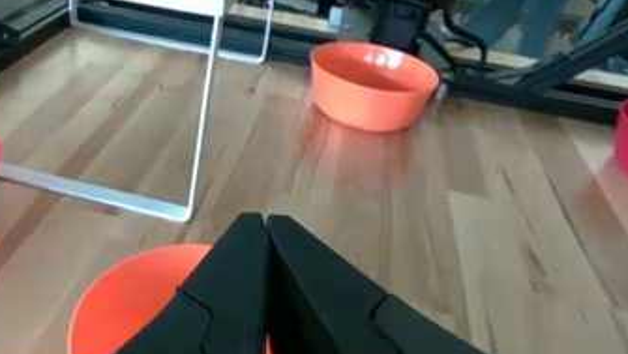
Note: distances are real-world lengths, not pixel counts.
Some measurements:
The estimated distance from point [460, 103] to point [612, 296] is 0.292 metres.
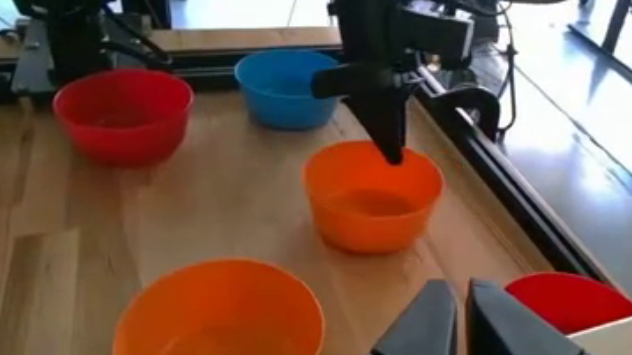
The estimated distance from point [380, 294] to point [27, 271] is 0.257 metres.
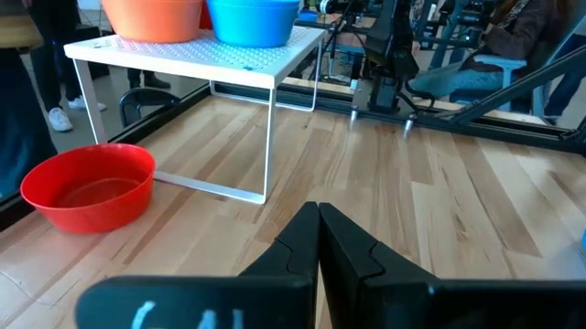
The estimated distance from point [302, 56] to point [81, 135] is 2.231 metres.
